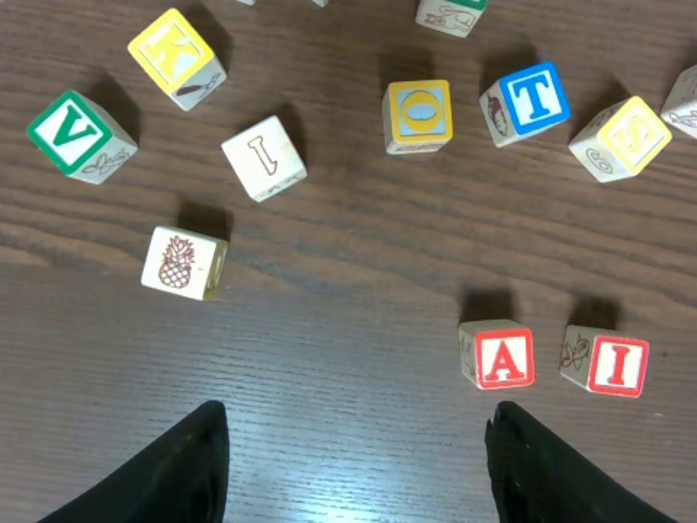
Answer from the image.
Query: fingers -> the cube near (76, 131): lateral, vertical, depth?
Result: left by 13.0 cm, up by 3.1 cm, forward by 15.2 cm
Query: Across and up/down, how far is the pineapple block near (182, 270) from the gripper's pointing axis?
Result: left by 8.2 cm, down by 3.1 cm
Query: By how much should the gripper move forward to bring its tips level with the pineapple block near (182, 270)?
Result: 12.9 cm
